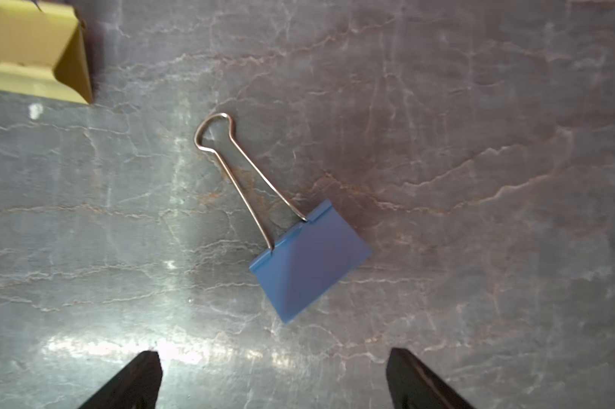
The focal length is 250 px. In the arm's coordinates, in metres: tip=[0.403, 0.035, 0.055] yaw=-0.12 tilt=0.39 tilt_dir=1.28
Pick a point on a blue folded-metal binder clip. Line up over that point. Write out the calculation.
Blue folded-metal binder clip: at (301, 264)
Where the gripper would land: (266, 313)
Offset right in the image ≈ 0.016 m
Offset up in the image ≈ 0.028 m
Image right, in the arm's axes = (cos(yaw), sin(yaw)) = (cos(-0.12), sin(-0.12)) = (0.993, -0.120)
Image up, in the arm's axes = (-sin(yaw), cos(yaw)) = (0.120, 0.993)
Move = offset right × image right + offset up × image up = 0.016 × (0.993, -0.120) + 0.028 × (0.120, 0.993) = (0.019, 0.026) m
Target = tip + move = (0.403, 0.035) + (0.019, 0.026) = (0.422, 0.061) m
Distance to move = √(0.019² + 0.026²) = 0.032 m
Lined up before the move (within 0.02 m)? 0.032 ≥ 0.02, so no
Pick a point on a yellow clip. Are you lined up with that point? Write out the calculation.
Yellow clip: at (9, 46)
Where the gripper would land: (266, 313)
Offset right in the image ≈ -0.102 m
Offset up in the image ≈ 0.114 m
Image right, in the arm's axes = (cos(yaw), sin(yaw)) = (cos(-0.12), sin(-0.12)) = (0.993, -0.120)
Image up, in the arm's axes = (-sin(yaw), cos(yaw)) = (0.120, 0.993)
Move = offset right × image right + offset up × image up = -0.102 × (0.993, -0.120) + 0.114 × (0.120, 0.993) = (-0.088, 0.125) m
Target = tip + move = (0.403, 0.035) + (-0.088, 0.125) = (0.315, 0.160) m
Distance to move = √((-0.088)² + 0.125²) = 0.153 m
Lined up (within 0.02 m)? 0.153 ≥ 0.02, so no
